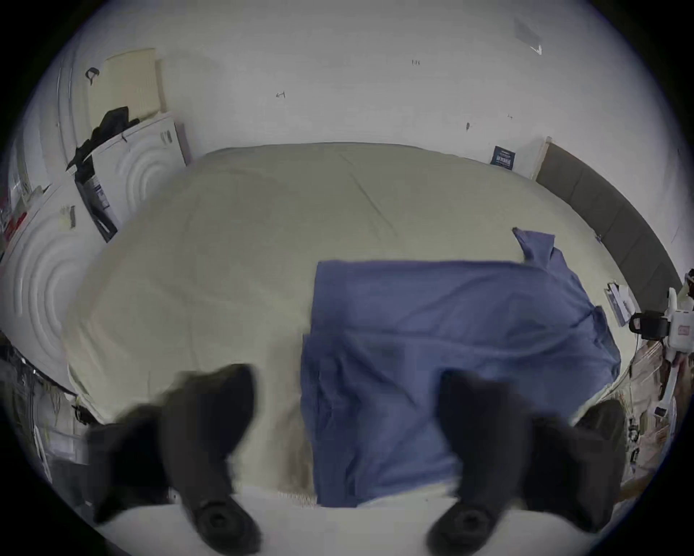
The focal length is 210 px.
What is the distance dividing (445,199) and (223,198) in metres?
0.571

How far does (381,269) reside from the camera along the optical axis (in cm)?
29.5

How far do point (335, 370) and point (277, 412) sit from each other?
0.256 feet

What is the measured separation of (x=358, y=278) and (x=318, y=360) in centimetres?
12.5

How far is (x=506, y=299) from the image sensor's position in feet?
0.740

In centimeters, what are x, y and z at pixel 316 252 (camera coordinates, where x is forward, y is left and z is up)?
(31.9, 4.9, 4.1)

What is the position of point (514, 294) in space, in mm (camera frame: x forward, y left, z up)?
(230, -239, -22)

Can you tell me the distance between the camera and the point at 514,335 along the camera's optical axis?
0.639ft

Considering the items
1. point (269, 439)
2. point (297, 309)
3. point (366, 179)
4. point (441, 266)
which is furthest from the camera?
point (366, 179)

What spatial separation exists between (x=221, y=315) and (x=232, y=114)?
1.111 m

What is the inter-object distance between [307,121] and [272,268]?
92.1 centimetres

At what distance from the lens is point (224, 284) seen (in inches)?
10.85

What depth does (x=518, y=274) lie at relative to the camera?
0.293 metres

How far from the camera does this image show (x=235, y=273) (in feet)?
0.947

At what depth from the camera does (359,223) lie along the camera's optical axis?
371mm

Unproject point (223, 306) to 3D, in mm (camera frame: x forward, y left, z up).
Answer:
(252, 173, -38)

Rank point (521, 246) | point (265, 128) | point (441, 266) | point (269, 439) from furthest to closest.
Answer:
point (265, 128), point (521, 246), point (441, 266), point (269, 439)

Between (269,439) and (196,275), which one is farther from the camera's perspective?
(196,275)

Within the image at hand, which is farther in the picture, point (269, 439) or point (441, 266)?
point (441, 266)

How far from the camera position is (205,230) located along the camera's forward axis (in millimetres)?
357

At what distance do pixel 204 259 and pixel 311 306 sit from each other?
22.4 cm

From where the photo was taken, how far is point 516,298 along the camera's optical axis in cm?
22.6

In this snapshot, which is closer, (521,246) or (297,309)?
(297,309)
